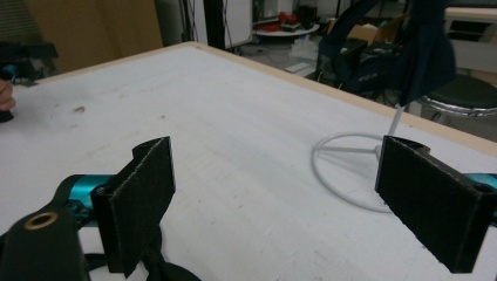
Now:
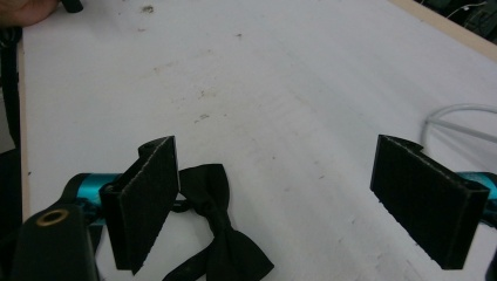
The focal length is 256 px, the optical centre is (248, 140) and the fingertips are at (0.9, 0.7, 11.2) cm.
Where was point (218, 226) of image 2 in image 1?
[152, 262]
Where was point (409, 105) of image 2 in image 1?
[300, 142]
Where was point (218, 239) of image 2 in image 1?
[153, 274]
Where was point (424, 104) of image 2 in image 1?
[310, 139]
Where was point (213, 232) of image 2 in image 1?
[148, 269]
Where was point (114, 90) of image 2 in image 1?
[46, 178]
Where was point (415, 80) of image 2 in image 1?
[302, 124]
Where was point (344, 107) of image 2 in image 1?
[252, 152]
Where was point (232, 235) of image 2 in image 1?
[166, 267]
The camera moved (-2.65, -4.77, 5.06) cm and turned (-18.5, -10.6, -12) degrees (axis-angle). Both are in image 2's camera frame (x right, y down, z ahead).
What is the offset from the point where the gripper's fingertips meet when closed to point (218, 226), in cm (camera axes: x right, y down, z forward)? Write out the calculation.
Match in image 1: (152, 262)
Lens distortion: small
With the camera's turn undone = (152, 262) rotated by (18.5, 10.6, 12) degrees = (196, 154)
Shift in y = 154 − 226 = -72 px
Pixels from centre = 154 − 140 = 14 px
Depth = (focal length × move down − pixels from centre × move ahead) / shift = (256 × (-4.77) − 14 × 5.06) / (-72) = (-1221.12 − 70.84) / (-72) = -1291.96 / (-72) = 17.9 cm
Right of the camera = (x − centre x) × depth / focal length = (218 − 248) × 17.9 / 256 = -2.1 cm
Down from the camera = (y − centre y) × depth / focal length = (226 − 140) × 17.9 / 256 = 6.0 cm
Offset = (right, down, depth) − fingertips = (-2.1, 6.0, 17.9) − (0.9, 0.7, 11.2) = (-3.0, 5.3, 6.7) cm
Is that point where the fingertips would close? no
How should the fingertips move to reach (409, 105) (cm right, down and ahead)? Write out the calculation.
Match in image 1: (300, 142)
Lens distortion: small
With the camera's turn undone = (300, 142) rotated by (18.5, 10.6, 12) degrees = (363, 72)
Shift in x = 363 − 409 = -46 px
Pixels from centre = 363 − 248 = 115 px
Depth = (focal length × move right − pixels from centre × move ahead) / shift = (256 × (-2.65) − 115 × 5.06) / (-46) = (-678.4 − 581.9) / (-46) = -1260.3 / (-46) = 27.4 cm
Right of the camera ≈ 17.4 cm
Down from the camera ≈ -3.7 cm
Offset = (right, down, depth) − fingertips = (17.4, -3.7, 27.4) − (0.9, 0.7, 11.2) = (16.5, -4.4, 16.2) cm
Is that point where the fingertips would close? no
